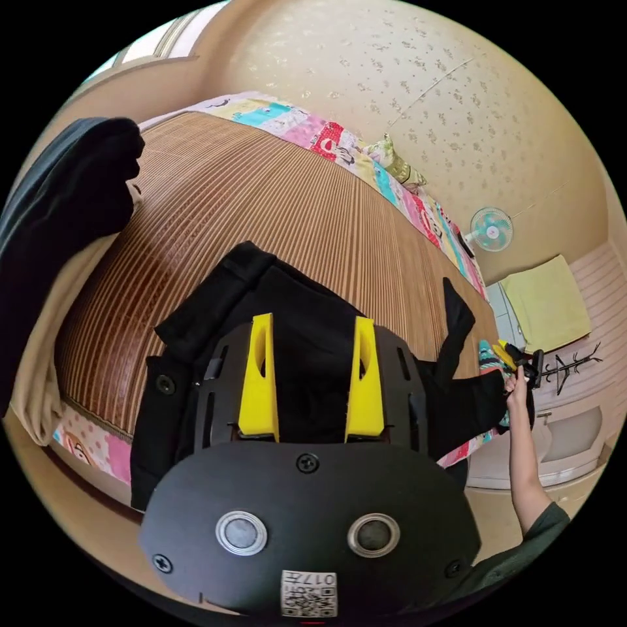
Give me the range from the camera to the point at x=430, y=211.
around 1113 mm

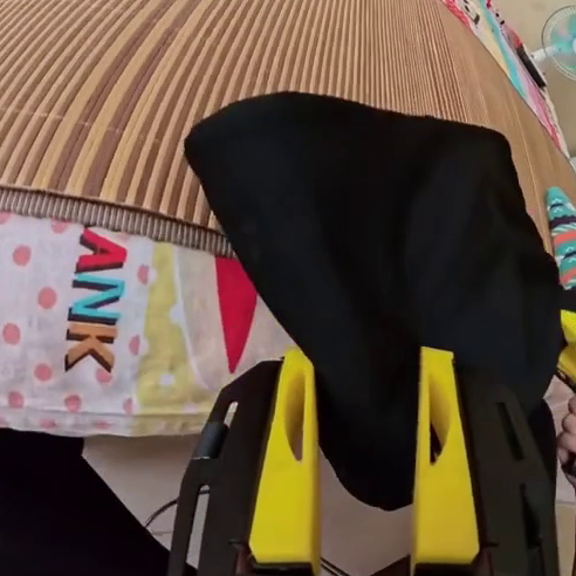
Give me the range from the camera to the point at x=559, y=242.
around 620 mm

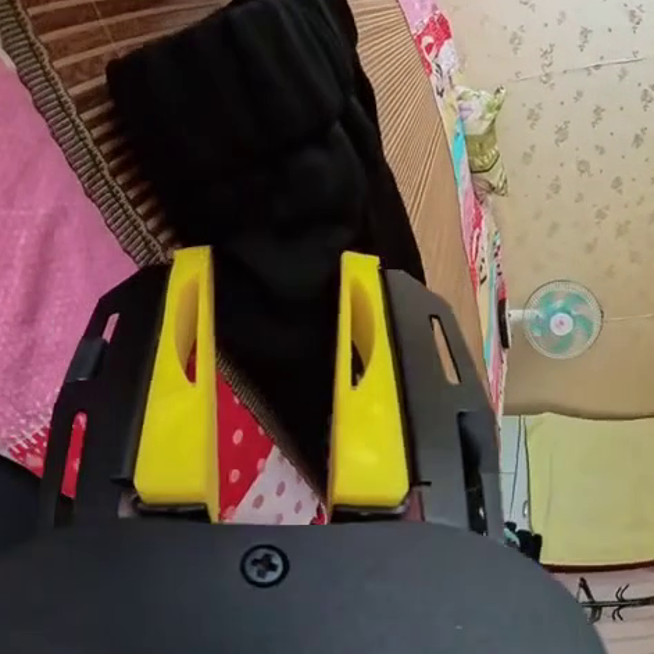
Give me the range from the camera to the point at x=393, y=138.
around 587 mm

